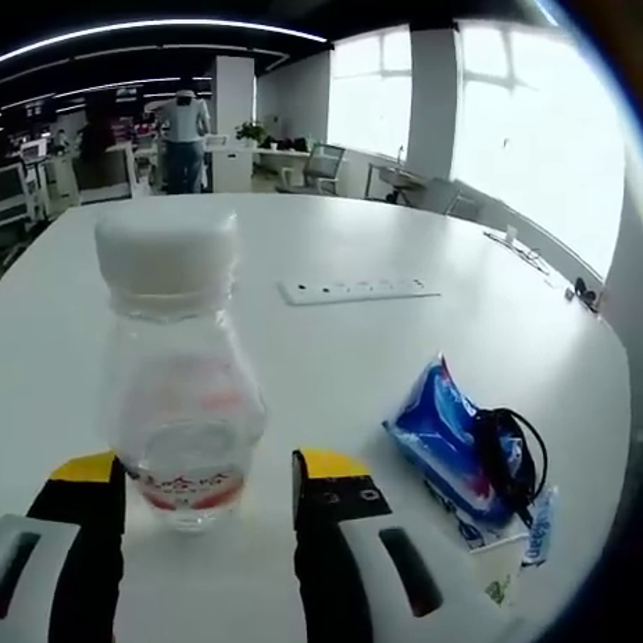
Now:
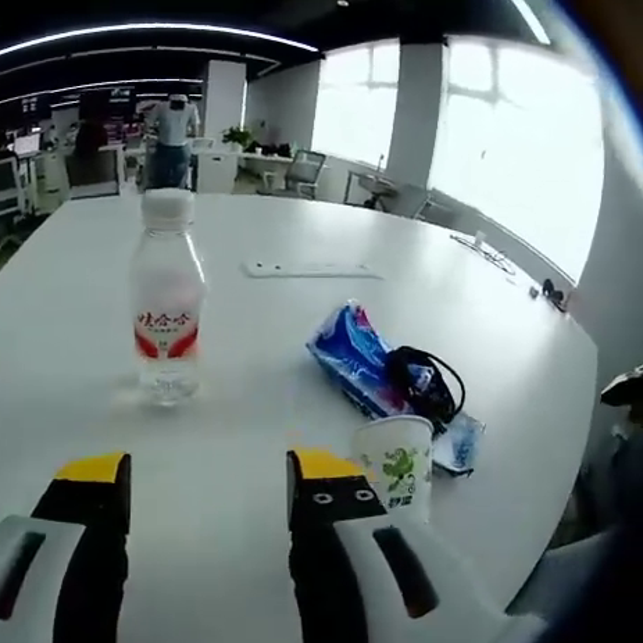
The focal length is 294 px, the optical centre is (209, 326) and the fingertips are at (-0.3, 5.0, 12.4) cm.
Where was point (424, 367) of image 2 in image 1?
[514, 439]
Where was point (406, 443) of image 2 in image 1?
[511, 568]
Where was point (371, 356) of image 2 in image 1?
[460, 431]
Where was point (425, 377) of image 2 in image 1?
[516, 453]
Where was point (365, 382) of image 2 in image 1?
[452, 468]
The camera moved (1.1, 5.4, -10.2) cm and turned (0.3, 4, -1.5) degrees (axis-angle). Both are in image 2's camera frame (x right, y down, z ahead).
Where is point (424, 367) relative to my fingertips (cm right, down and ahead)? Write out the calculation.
Same point in image 1: (514, 439)
Lens distortion: too large to triangulate
Depth ≈ 24.2 cm
Right of the camera ≈ 22.2 cm
Down from the camera ≈ 4.2 cm
From the fingertips = (right, down, depth) - fingertips = (22.2, 4.2, 24.2) - (-0.3, 5.0, 12.4) = (22.5, -0.8, 11.8) cm
Between the fingers? no
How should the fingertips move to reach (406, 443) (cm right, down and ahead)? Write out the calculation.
Same point in image 1: (511, 568)
Lens distortion: too large to triangulate
Depth ≈ 15.7 cm
Right of the camera ≈ 13.5 cm
Down from the camera ≈ 8.1 cm
From the fingertips = (right, down, depth) - fingertips = (13.5, 8.1, 15.7) - (-0.3, 5.0, 12.4) = (13.8, 3.1, 3.3) cm
Between the fingers? no
